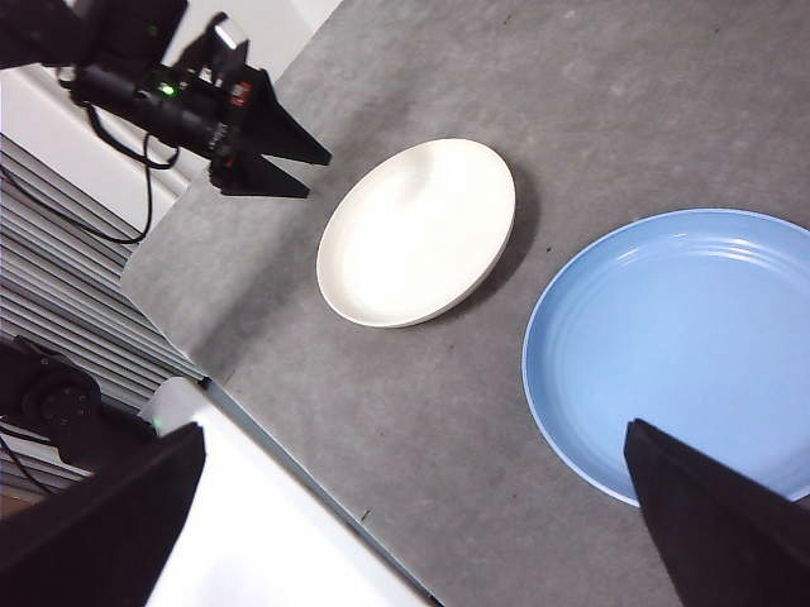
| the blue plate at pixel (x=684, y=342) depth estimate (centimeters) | 36.2 |
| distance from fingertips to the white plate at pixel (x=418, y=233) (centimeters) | 41.6 |
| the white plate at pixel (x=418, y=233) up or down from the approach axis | down |
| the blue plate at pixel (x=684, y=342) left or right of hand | right |
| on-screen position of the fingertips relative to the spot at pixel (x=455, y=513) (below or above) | above |
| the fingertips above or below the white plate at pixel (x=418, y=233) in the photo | below |
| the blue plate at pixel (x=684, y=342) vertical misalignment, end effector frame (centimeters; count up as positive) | -8.3 |
